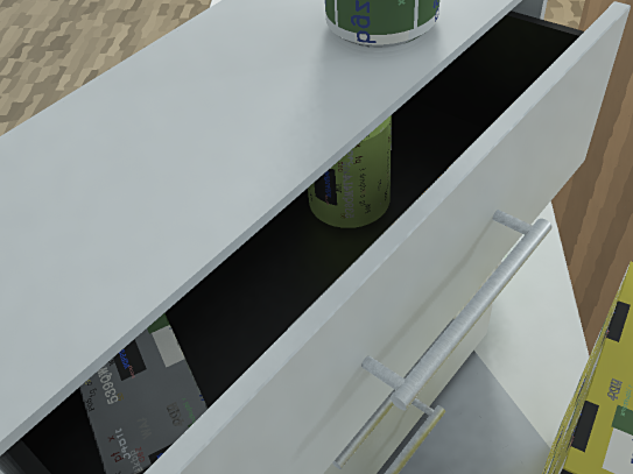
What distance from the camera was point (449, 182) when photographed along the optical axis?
37.6 cm

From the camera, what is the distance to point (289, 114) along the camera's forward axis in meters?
0.413

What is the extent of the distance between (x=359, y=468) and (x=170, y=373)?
0.358 meters

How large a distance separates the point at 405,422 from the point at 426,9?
468 mm

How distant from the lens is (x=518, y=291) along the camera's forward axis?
912mm

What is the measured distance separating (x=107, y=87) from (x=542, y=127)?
300 millimetres

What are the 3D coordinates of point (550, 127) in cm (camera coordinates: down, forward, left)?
(-7.7, 46.7, -16.3)

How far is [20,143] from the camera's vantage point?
41.4cm

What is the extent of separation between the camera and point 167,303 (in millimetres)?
323

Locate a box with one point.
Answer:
(618, 430)

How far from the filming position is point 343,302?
32.5 centimetres

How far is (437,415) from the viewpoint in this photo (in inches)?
27.66

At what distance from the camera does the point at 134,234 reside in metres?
0.352

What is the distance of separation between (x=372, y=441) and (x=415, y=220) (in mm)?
385

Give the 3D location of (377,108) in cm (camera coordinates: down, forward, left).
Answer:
(-8.0, 41.0, -3.8)
